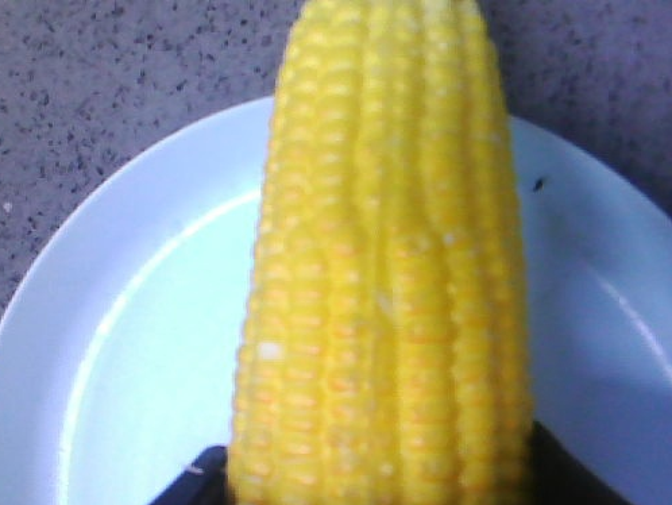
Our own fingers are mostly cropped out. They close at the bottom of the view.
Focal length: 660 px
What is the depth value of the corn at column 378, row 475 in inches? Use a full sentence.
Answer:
The distance between the lens and the corn is 3.8 inches.
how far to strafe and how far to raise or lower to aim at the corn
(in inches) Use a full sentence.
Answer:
The lateral and vertical move bringing the gripper in line with the corn is 0.0 inches to the left and 0.6 inches up.
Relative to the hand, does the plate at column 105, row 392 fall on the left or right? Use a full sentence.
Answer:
In the photo, the plate is found to the left of the gripper.
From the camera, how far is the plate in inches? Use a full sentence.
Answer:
Seen from the camera, the plate lies at a depth of 6.9 inches.
